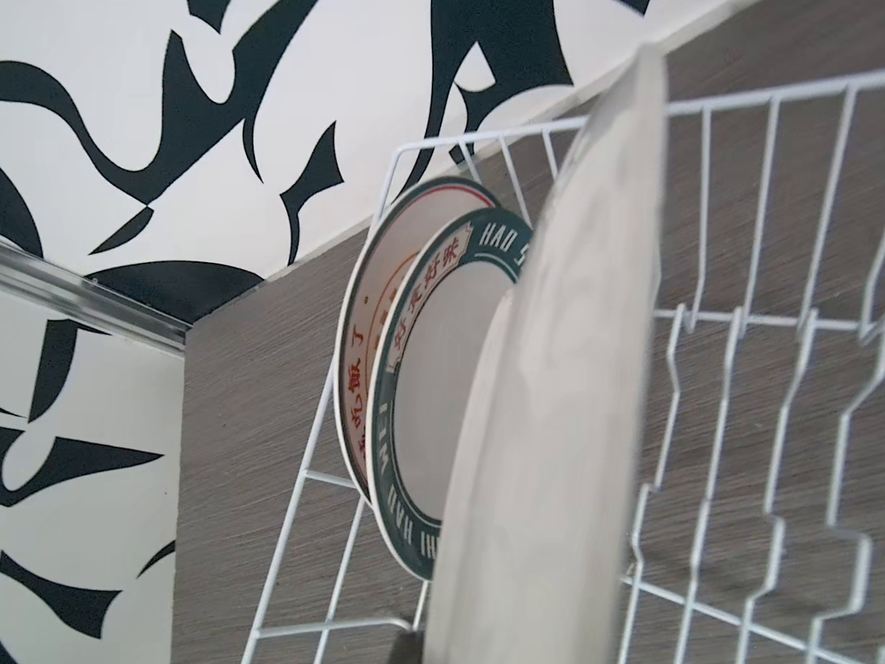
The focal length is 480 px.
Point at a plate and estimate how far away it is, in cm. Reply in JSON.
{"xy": [465, 269], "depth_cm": 24.0}
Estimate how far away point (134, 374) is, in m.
0.59
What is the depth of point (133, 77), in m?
0.37
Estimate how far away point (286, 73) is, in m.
0.38
